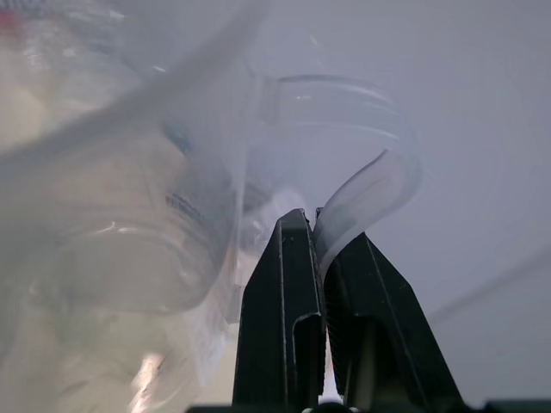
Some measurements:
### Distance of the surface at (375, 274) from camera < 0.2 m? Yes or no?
Yes.

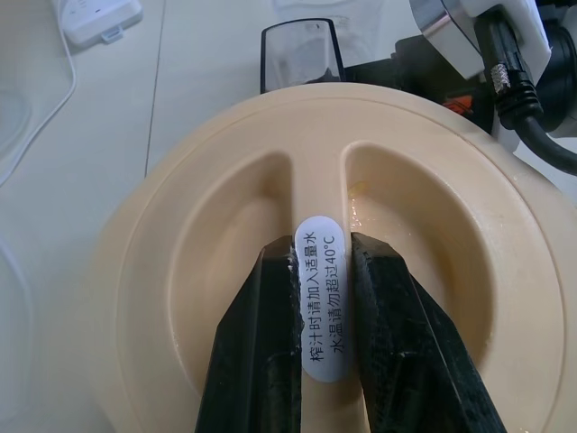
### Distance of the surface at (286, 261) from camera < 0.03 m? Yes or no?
No.

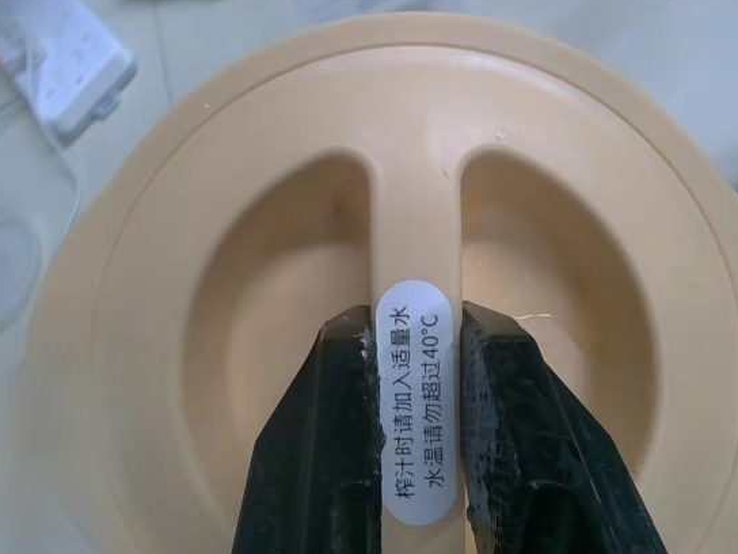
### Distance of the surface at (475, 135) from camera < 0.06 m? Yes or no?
No.

